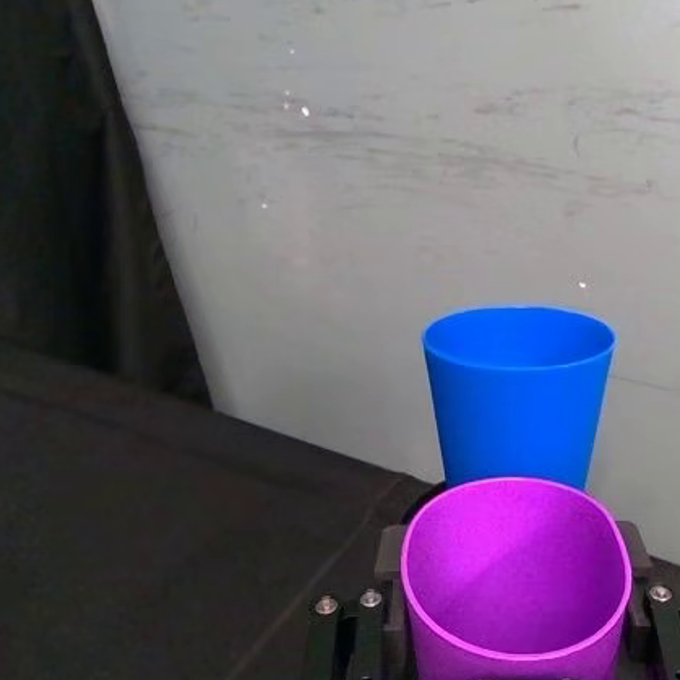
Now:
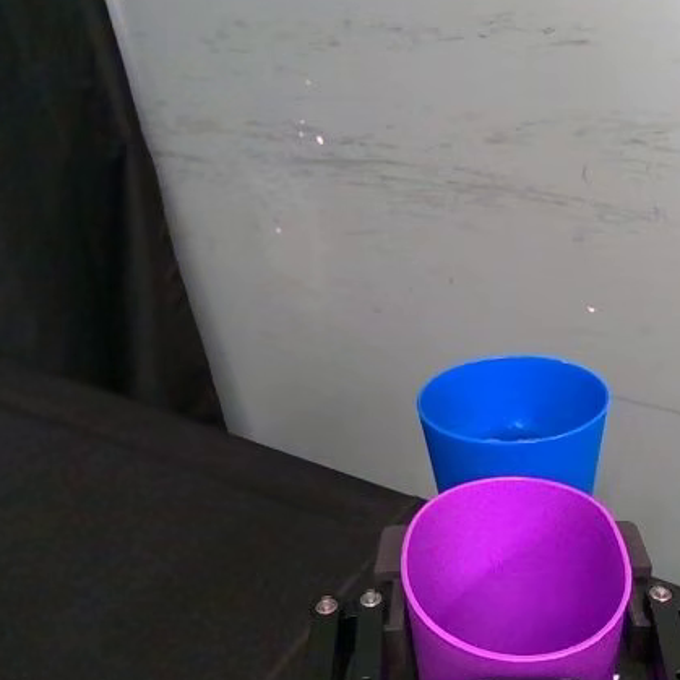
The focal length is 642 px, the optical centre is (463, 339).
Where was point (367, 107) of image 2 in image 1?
[353, 77]
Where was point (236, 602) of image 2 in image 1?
[216, 580]
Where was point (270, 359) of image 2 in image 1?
[257, 338]
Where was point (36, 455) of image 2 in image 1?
[12, 432]
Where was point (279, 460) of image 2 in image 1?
[263, 436]
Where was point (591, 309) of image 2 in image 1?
[581, 284]
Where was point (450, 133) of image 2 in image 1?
[438, 104]
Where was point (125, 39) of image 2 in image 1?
[103, 7]
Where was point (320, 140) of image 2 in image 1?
[306, 112]
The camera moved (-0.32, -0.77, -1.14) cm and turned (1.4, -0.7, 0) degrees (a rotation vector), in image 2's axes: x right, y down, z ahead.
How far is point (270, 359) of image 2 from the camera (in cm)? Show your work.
Match in image 1: (257, 338)
Lens distortion: small
Without the rotation = (257, 338) rotated by (-1.4, 0.7, 0) degrees = (266, 354)
Shift in y = 354 − 359 = -5 px, too small to triangulate
Depth ≈ 90.0 cm
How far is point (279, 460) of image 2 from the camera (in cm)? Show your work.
Match in image 1: (263, 436)
Lens distortion: small
Without the rotation = (263, 436) rotated by (-1.4, 0.7, 0) degrees = (271, 452)
Shift in x = 271 − 279 = -8 px, too small to triangulate
Depth ≈ 47.6 cm
